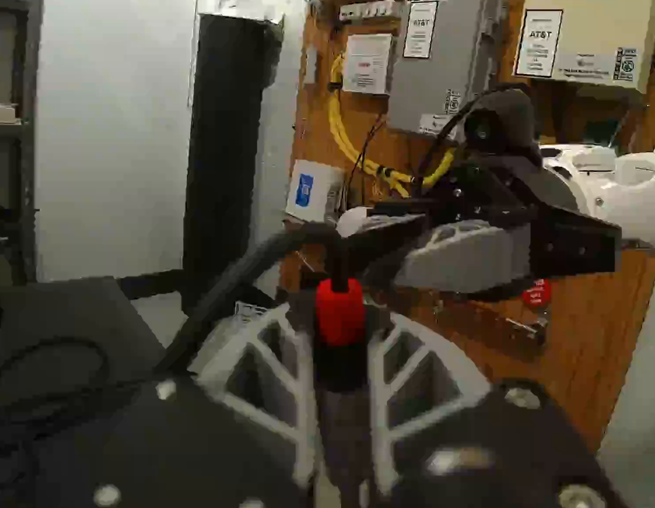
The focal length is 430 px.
Distance from pixel (251, 198) to pixel (548, 259) in millimeters? A rough figure will do. Leave out the unit. -> 1743
Distance from camera: which is greater, pixel (271, 94) or pixel (396, 69)? -> pixel (271, 94)
For the log: distance between pixel (25, 435) and pixel (396, 69) in millimeters? A rough figure will do. Leave out the unit. -> 1030
I want to know how far pixel (487, 99) is from the camera. In millimeters, please. A rough figure will do. Leave out the unit. -> 225
